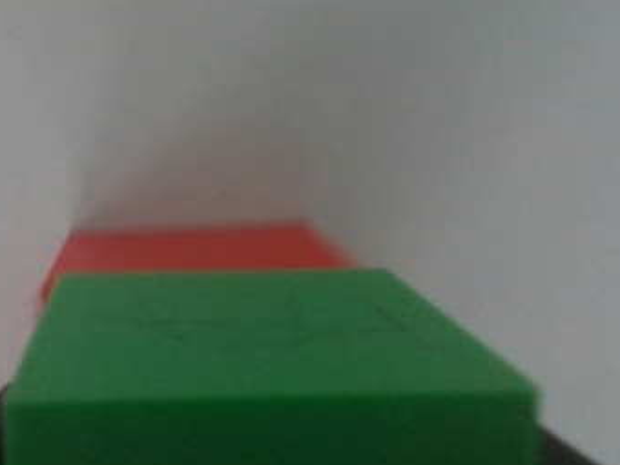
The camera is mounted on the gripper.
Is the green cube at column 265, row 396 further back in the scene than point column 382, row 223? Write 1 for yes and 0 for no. 0
